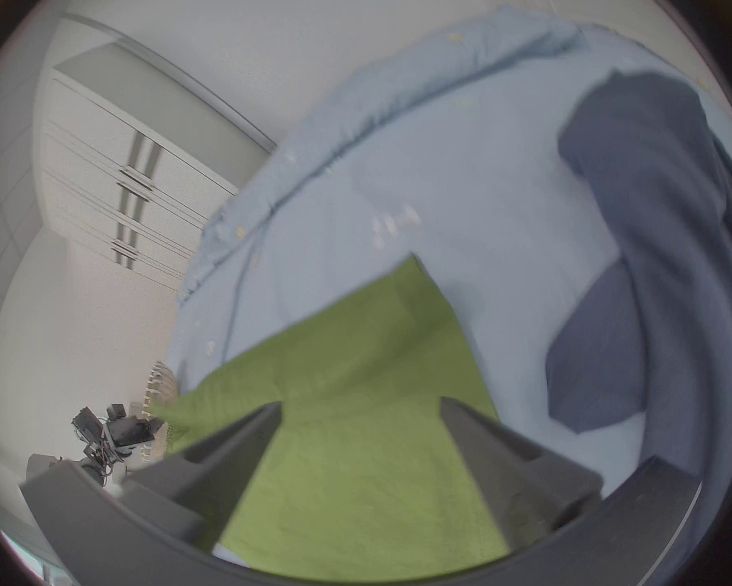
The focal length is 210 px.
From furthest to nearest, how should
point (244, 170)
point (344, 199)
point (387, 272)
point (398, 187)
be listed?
point (244, 170) → point (344, 199) → point (398, 187) → point (387, 272)

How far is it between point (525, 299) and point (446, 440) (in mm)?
88

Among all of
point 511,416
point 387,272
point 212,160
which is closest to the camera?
point 511,416

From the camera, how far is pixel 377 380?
0.130m

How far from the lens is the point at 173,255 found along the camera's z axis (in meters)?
1.240

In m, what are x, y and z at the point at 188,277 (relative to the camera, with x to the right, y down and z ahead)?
(-0.753, -0.068, 0.728)

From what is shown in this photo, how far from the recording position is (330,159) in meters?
0.361

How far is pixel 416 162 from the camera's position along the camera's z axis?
0.702 ft

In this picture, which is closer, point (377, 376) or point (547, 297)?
point (547, 297)

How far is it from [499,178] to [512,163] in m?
0.023

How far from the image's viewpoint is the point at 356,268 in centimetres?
19.5

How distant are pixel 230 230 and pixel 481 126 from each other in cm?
61.2

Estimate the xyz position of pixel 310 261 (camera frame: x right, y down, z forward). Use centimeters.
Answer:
(-6.6, -3.8, 24.7)

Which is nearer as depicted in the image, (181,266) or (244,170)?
(244,170)

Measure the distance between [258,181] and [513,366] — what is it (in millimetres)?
600

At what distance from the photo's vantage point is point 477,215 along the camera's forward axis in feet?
0.472

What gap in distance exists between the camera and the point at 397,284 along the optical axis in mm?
156

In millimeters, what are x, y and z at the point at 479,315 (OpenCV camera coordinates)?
(67, 13, 116)

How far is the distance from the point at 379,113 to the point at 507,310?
1.229 feet

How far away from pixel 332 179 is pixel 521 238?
30.0 centimetres

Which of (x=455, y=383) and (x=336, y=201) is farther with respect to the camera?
(x=336, y=201)

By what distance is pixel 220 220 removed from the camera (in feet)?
2.166

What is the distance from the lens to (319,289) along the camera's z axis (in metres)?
0.213
